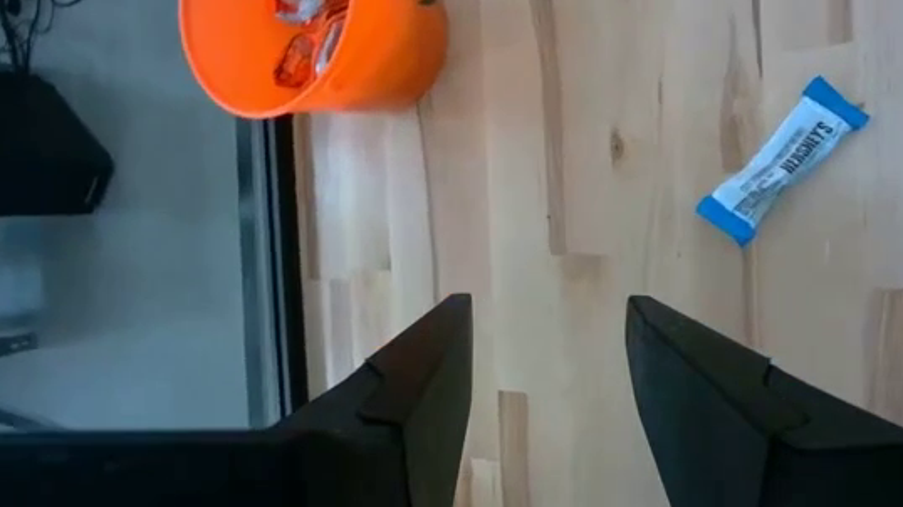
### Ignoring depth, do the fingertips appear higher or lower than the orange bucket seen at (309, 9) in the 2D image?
Lower

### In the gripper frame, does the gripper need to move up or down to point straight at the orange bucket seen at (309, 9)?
Up

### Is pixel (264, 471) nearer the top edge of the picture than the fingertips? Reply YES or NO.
NO

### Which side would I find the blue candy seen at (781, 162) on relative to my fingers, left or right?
Right

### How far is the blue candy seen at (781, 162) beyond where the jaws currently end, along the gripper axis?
About 18.6 centimetres

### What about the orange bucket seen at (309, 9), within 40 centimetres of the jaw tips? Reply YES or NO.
YES

